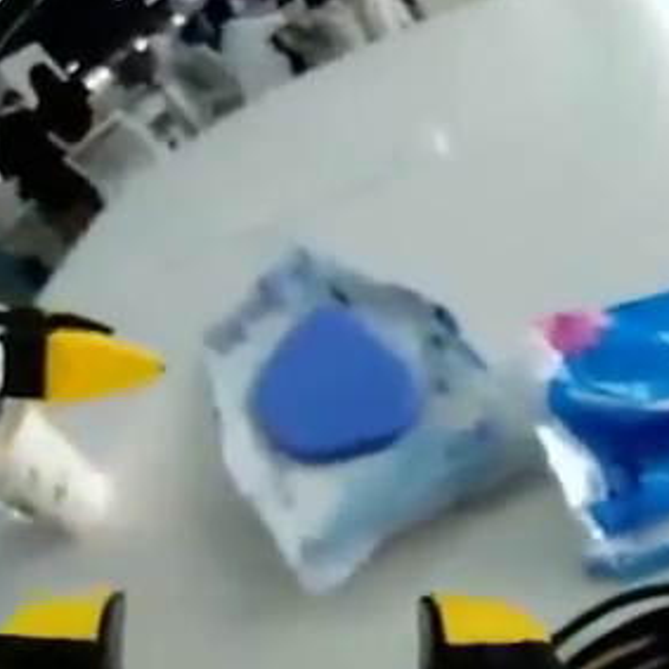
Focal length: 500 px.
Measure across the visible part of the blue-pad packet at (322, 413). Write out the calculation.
Physical span ≈ 12.9 cm
Edges: (227, 470), (459, 334)
Span in the image = √((459 - 227)² + (470 - 334)²) = 269 px
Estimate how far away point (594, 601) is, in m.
0.123
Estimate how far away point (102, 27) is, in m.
3.434
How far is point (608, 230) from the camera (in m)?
0.208
